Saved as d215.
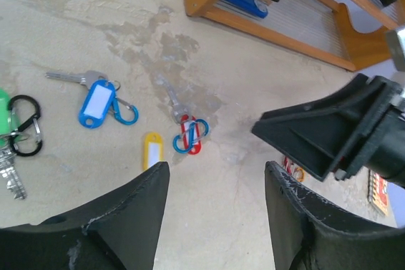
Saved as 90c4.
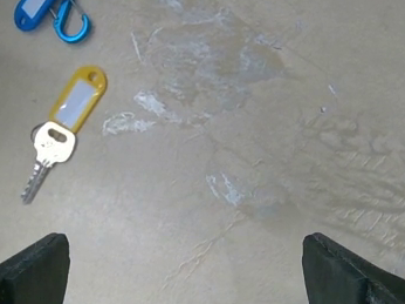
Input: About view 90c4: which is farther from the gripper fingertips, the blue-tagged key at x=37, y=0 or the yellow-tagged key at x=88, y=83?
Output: the blue-tagged key
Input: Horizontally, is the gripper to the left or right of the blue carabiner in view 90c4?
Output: right
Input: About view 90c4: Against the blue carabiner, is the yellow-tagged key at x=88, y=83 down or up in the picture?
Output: down
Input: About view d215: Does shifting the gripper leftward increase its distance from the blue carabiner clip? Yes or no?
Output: no
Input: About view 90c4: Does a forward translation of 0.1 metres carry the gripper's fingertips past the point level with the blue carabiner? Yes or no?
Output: no
